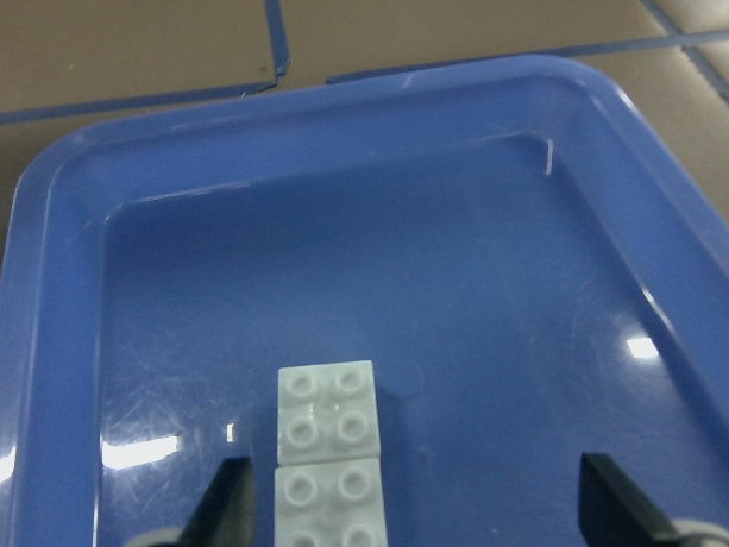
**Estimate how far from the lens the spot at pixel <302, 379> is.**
0.187 m

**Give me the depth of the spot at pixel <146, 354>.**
0.213 m

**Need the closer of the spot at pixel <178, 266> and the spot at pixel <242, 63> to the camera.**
The spot at pixel <178, 266>

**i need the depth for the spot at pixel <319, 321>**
0.220 m

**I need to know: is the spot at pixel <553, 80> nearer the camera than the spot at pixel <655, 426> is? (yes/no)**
No

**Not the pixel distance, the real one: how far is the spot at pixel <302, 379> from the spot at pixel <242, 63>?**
0.216 m

